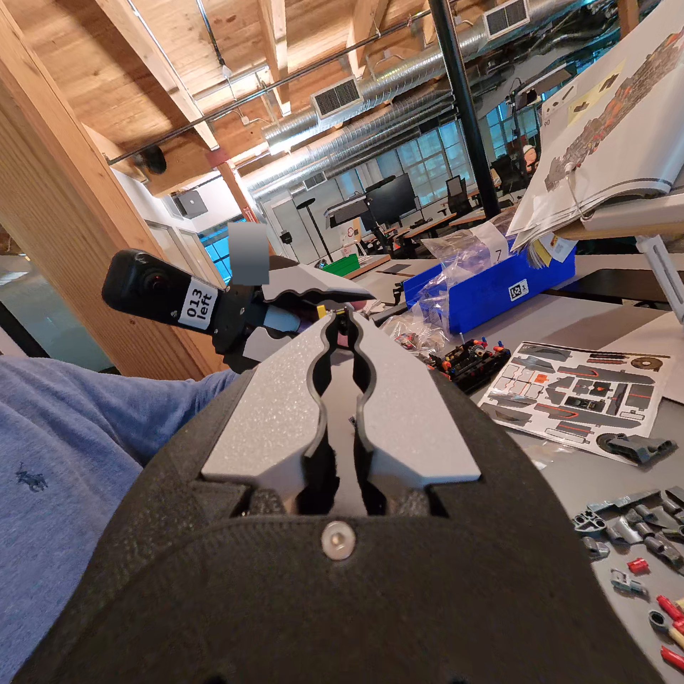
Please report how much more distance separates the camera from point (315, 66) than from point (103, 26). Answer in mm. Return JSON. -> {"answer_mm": 894}
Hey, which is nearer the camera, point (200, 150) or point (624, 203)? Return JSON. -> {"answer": "point (624, 203)"}
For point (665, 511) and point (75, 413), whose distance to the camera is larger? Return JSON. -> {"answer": "point (75, 413)"}
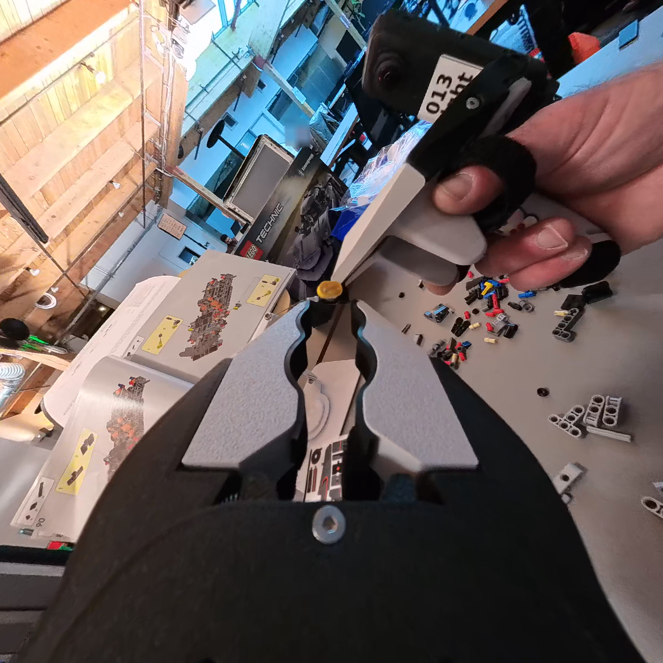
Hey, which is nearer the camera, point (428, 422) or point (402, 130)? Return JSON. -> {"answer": "point (428, 422)"}
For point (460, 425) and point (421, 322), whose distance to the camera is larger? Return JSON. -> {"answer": "point (421, 322)"}
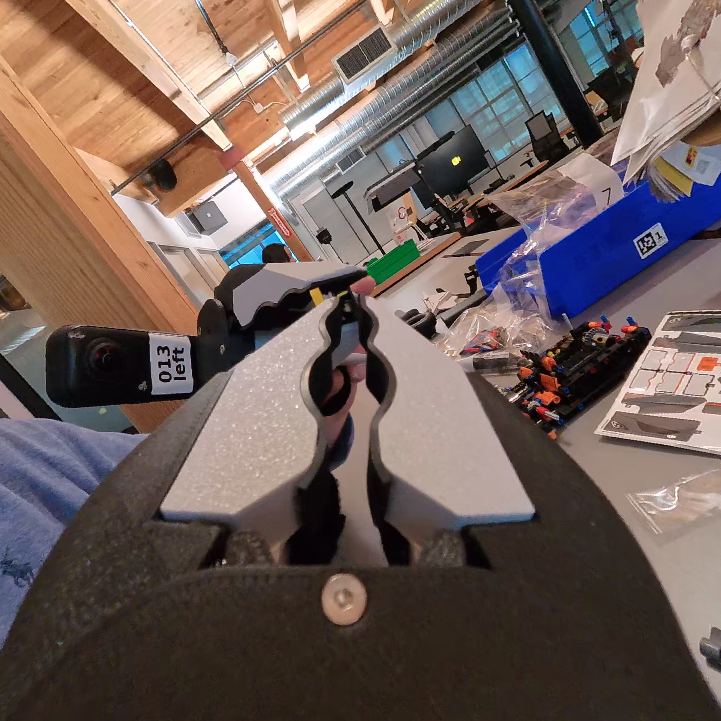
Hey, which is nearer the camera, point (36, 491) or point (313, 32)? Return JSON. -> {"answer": "point (36, 491)"}
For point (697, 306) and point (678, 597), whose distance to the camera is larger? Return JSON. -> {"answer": "point (697, 306)"}
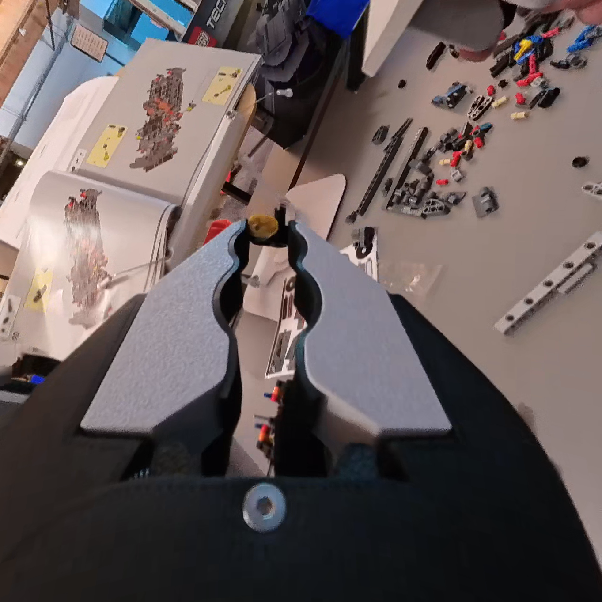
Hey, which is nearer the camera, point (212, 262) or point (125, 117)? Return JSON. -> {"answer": "point (212, 262)"}
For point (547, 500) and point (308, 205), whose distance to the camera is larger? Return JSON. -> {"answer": "point (308, 205)"}
